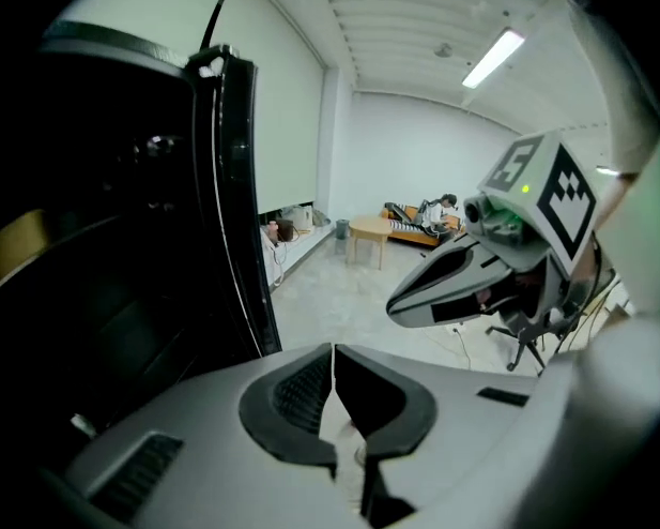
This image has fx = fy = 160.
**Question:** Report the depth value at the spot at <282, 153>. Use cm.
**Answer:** 133.1

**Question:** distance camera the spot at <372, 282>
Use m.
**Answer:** 1.647

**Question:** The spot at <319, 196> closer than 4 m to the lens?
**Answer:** yes

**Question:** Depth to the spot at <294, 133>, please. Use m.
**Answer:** 1.389

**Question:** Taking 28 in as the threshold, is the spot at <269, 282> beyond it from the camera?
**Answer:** yes

